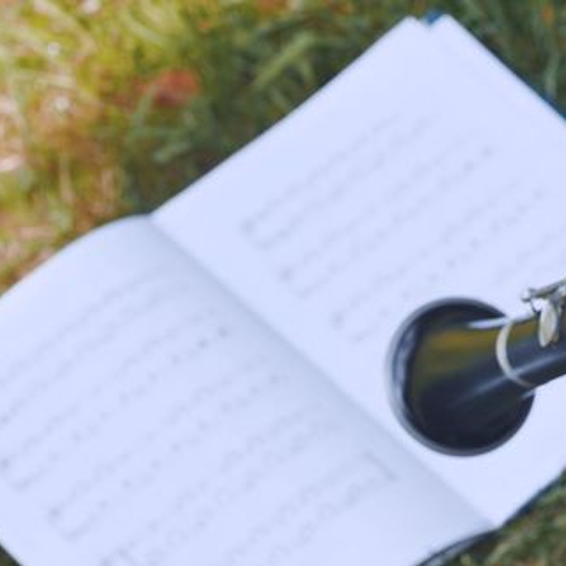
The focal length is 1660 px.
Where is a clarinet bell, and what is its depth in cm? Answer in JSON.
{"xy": [455, 378], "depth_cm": 79.4}
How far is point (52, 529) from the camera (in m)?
0.827
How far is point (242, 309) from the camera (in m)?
0.865
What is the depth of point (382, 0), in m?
0.974
